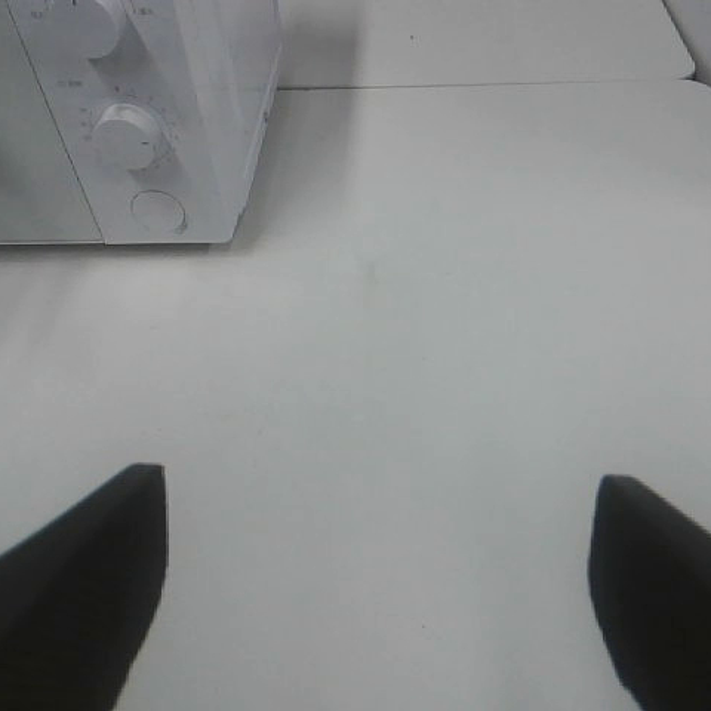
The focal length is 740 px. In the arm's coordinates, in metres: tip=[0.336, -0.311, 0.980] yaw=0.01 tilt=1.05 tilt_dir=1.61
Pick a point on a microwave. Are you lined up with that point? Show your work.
Microwave: pixel (179, 89)
Spot straight below the gripper: below the image
Error right in the image: about -0.123 m
Error up in the image: about 0.340 m
Image right, in the arm's axes = (cos(yaw), sin(yaw)) = (cos(0.01), sin(0.01)) = (1.000, 0.010)
Image up, in the arm's axes = (-sin(yaw), cos(yaw)) = (-0.010, 1.000)
Move = error right * image right + error up * image up = -0.123 * (1.000, 0.010) + 0.340 * (-0.010, 1.000) = (-0.126, 0.339) m
Goal = tip + move = (0.336, -0.311) + (-0.126, 0.339) = (0.210, 0.028) m
Length of the move = sqrt((-0.126)^2 + 0.339^2) = 0.362 m
Lined up (within 0.02 m)? 0.362 >= 0.02, so no
